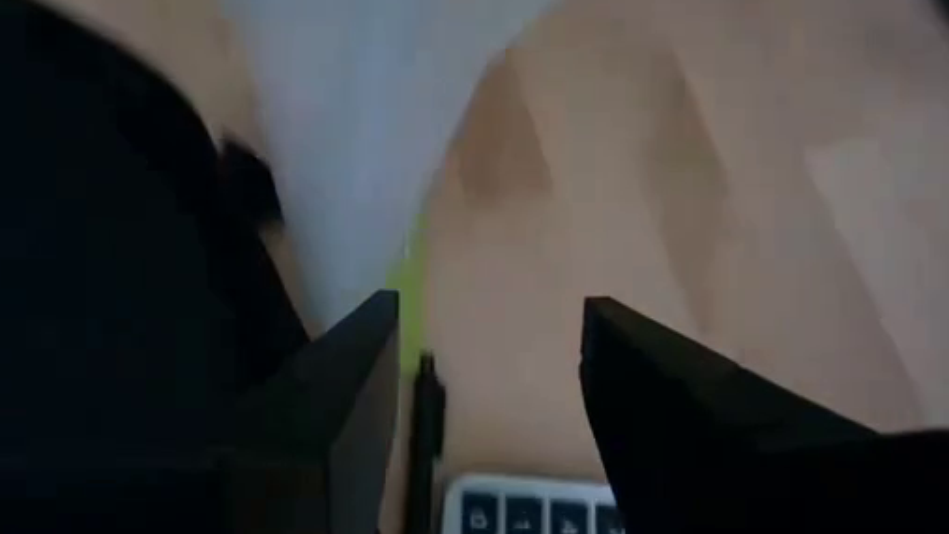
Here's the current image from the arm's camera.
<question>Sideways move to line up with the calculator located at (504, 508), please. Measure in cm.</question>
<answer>2.3 cm right</answer>
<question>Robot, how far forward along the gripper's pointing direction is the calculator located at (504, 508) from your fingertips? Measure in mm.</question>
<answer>90 mm</answer>
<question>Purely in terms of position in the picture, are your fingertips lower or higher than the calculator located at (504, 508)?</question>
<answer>higher</answer>
